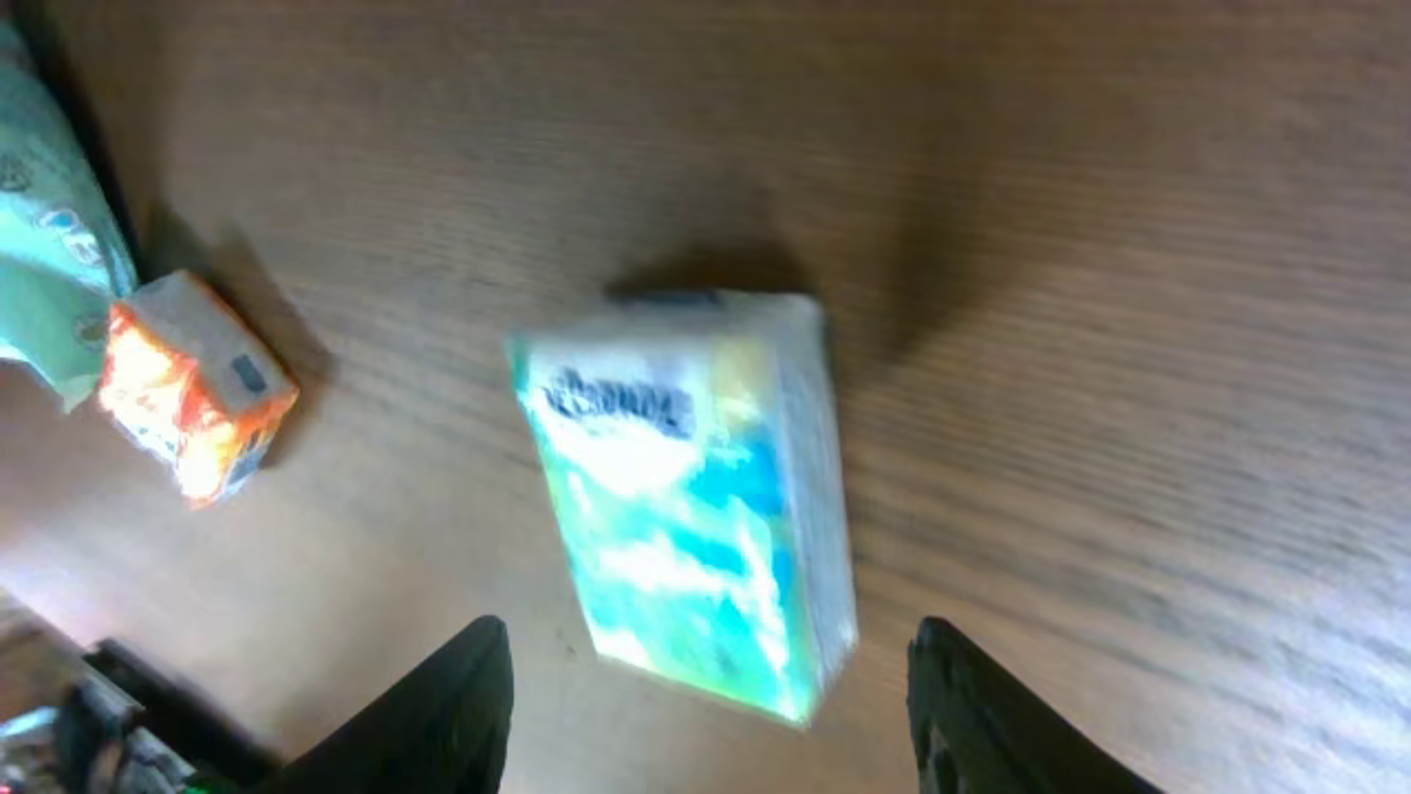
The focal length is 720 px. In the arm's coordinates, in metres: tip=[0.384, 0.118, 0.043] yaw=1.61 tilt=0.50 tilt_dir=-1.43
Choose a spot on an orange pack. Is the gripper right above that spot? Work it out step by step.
Orange pack: at (199, 393)
Spot straight below the gripper: (761, 566)
Offset right in the picture ~ -0.185 m
Offset up in the picture ~ -0.022 m, ignoring height (the point only appears above the landing spot because of the viewpoint)
Picture right, in the arm's axes = (cos(yaw), sin(yaw)) = (cos(1.61), sin(1.61)) = (-0.039, 0.999)
Picture up, in the arm's axes = (-sin(yaw), cos(yaw)) = (-0.999, -0.039)
Move = offset right * picture right + offset up * picture up = -0.185 * (-0.039, 0.999) + (-0.022) * (-0.999, -0.039) = (0.029, -0.184) m
Goal = tip + move = (0.384, 0.118) + (0.029, -0.184) = (0.413, -0.066) m
Distance to move = sqrt(0.029**2 + (-0.184)**2) = 0.186 m
Lined up (within 0.02 m)? 0.186 >= 0.02, so no
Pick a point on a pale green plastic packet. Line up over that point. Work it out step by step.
Pale green plastic packet: at (67, 263)
Spot straight below the gripper: (761, 566)
Offset right in the picture ~ -0.247 m
Offset up in the picture ~ 0.008 m
Picture right, in the arm's axes = (cos(yaw), sin(yaw)) = (cos(1.61), sin(1.61)) = (-0.039, 0.999)
Picture up, in the arm's axes = (-sin(yaw), cos(yaw)) = (-0.999, -0.039)
Move = offset right * picture right + offset up * picture up = -0.247 * (-0.039, 0.999) + 0.008 * (-0.999, -0.039) = (0.002, -0.247) m
Goal = tip + move = (0.384, 0.118) + (0.002, -0.247) = (0.386, -0.129) m
Distance to move = sqrt(0.002**2 + (-0.247)**2) = 0.247 m
Lined up before moving (within 0.02 m)? 0.247 >= 0.02, so no
